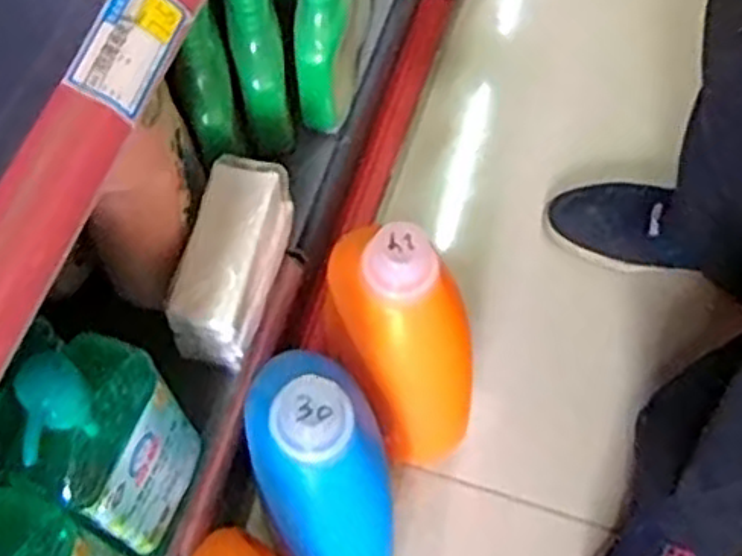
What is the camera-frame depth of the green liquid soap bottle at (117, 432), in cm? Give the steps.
Edges: (18, 366), (188, 489)
Real span across the view ≈ 13.0 cm
Span in pixels = √((188 − 18)² + (489 − 366)²) = 210 px
Focal length ≈ 860 px
Distance = focal length × real span ÷ span in pixels = 860 × 13.0 ÷ 210 = 53.2 cm
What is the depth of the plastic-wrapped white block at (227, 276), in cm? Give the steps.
Edges: (265, 161), (194, 361)
Real span across the view ≈ 17.1 cm
Span in pixels = √((265 − 194)² + (361 − 161)²) = 212 px
Distance = focal length × real span ÷ span in pixels = 860 × 17.1 ÷ 212 = 69.4 cm
